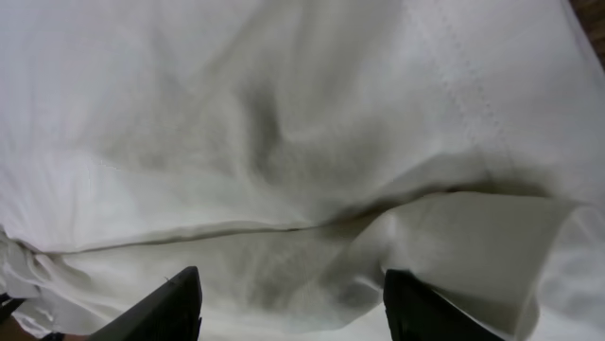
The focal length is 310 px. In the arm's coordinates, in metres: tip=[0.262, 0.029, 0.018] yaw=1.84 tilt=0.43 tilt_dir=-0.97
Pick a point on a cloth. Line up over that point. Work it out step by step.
Cloth: at (232, 123)
Where the gripper would land: (330, 223)
Offset right in the picture ≈ -0.043 m
Offset up in the picture ≈ 0.033 m
Picture right, in the arm's axes = (cos(yaw), sin(yaw)) = (cos(1.84), sin(1.84)) = (-0.266, 0.964)
Picture up, in the arm's axes = (-sin(yaw), cos(yaw)) = (-0.964, -0.266)
Move = offset right × picture right + offset up × picture up = -0.043 × (-0.266, 0.964) + 0.033 × (-0.964, -0.266) = (-0.020, -0.050) m
New position = tip + move = (0.262, 0.029) + (-0.020, -0.050) = (0.242, -0.021) m
Distance to move = √((-0.020)² + (-0.050)²) = 0.054 m
Lined up before the move (within 0.02 m)? 0.054 ≥ 0.02, so no
